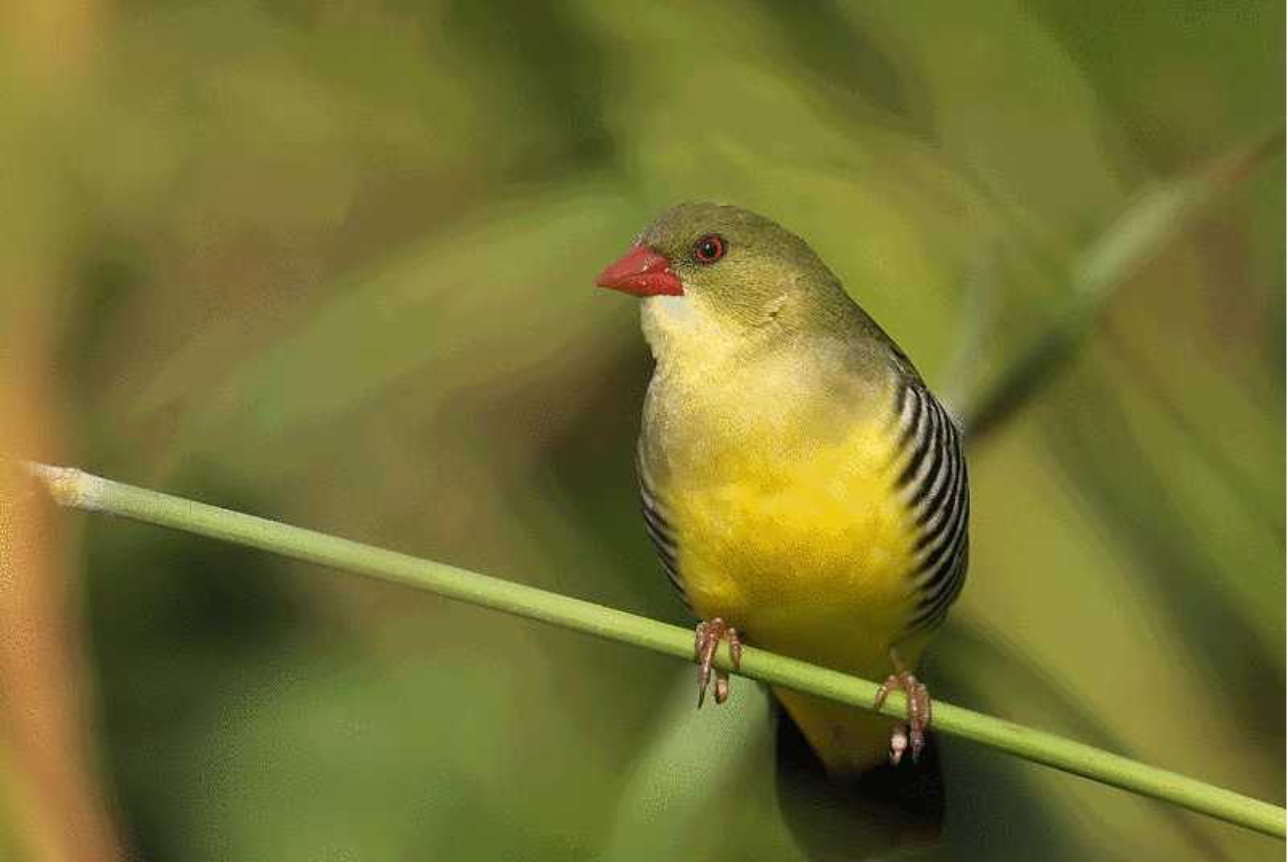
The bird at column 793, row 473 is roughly 3.8 cm across.
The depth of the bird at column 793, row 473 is 24.4 cm.
